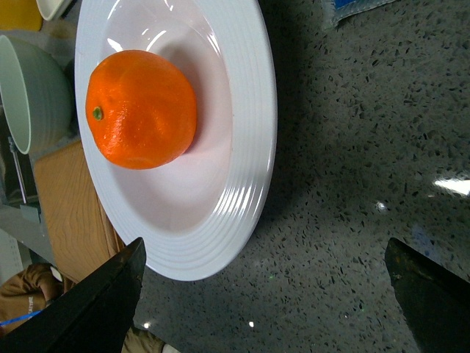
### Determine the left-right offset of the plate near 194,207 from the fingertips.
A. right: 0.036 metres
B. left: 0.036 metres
B

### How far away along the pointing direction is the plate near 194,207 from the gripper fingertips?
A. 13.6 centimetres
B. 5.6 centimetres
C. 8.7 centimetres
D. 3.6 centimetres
C

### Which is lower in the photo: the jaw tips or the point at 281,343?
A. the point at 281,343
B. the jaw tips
A

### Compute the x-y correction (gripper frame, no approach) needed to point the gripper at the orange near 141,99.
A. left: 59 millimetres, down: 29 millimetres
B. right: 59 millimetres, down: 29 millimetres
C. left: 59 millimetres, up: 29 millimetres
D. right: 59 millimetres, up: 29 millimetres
C

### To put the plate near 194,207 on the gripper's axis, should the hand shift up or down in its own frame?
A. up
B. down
B

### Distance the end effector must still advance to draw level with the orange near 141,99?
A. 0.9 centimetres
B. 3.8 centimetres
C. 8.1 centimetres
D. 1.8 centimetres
C

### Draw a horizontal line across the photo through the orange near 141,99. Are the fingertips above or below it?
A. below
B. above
A

